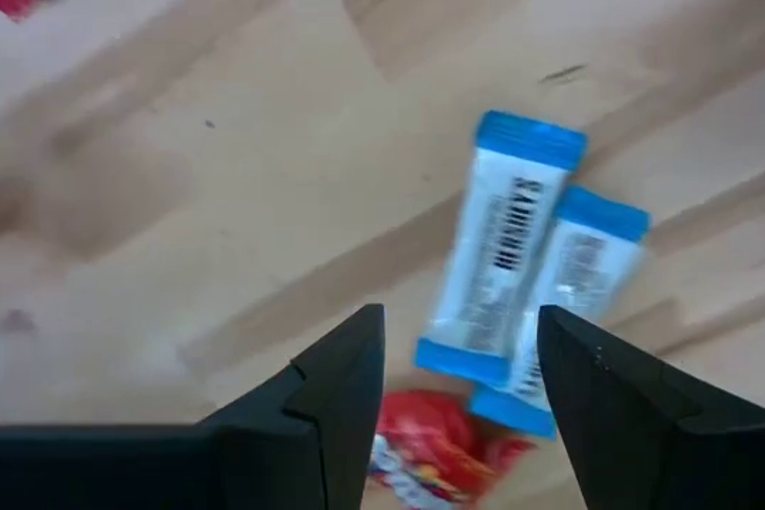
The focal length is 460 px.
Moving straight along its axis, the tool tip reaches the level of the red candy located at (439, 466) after 28 mm.
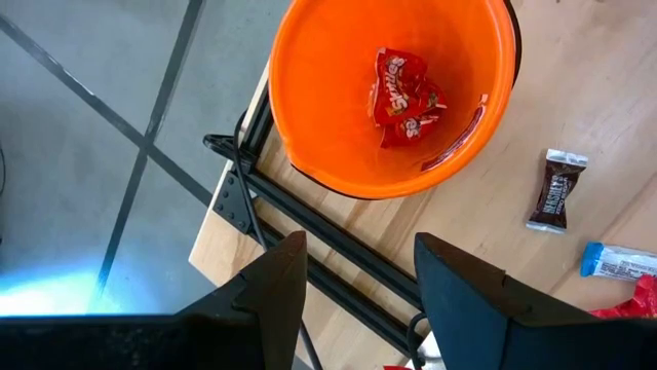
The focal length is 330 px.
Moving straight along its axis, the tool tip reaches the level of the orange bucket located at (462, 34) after 170 mm.
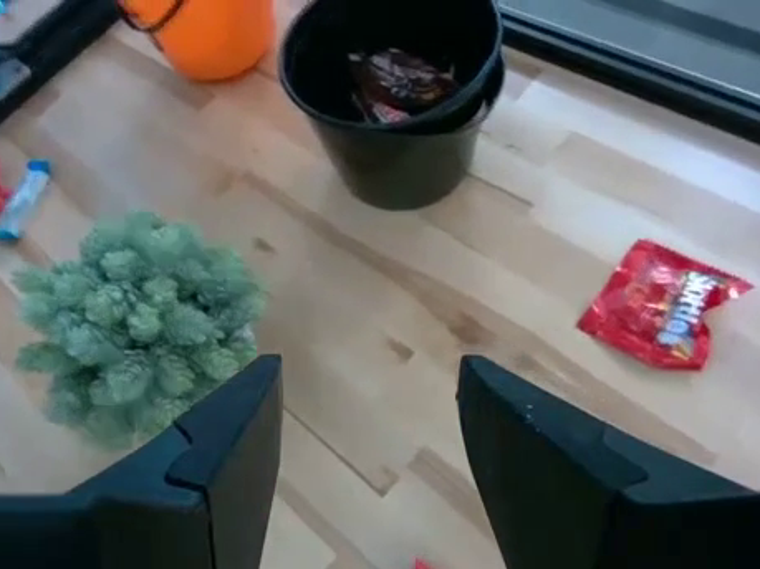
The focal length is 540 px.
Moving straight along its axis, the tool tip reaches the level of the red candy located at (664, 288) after 223 mm.
